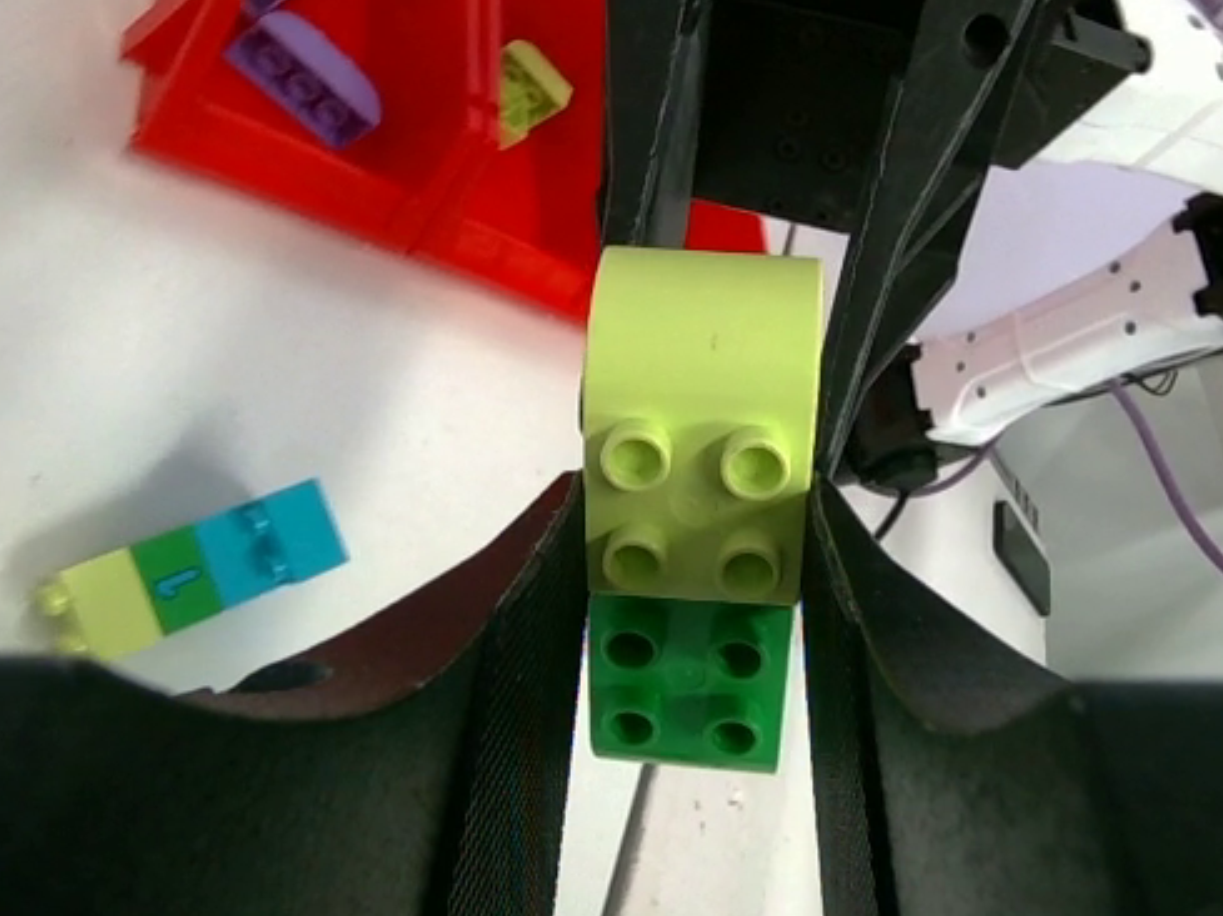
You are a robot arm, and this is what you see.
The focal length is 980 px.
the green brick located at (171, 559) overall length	2.9 centimeters.
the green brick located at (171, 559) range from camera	30.9 centimeters.
